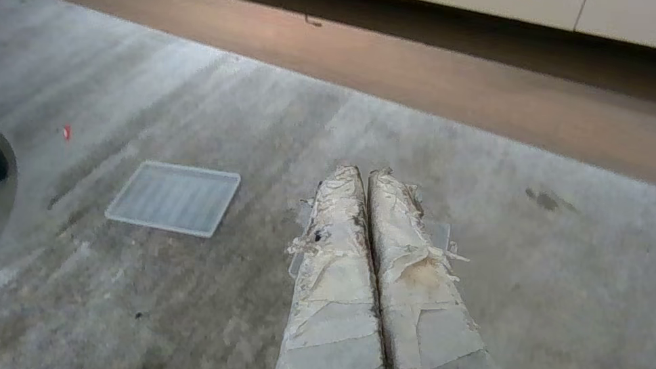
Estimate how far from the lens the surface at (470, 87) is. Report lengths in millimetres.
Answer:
Approx. 1221 millimetres
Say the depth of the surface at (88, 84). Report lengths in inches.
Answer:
Approx. 54.0 inches
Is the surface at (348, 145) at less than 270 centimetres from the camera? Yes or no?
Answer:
Yes
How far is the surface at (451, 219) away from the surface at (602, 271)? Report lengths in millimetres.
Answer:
Approx. 294 millimetres
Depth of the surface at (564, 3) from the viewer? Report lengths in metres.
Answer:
Approx. 1.142 metres
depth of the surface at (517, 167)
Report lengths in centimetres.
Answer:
Approx. 99.9 centimetres
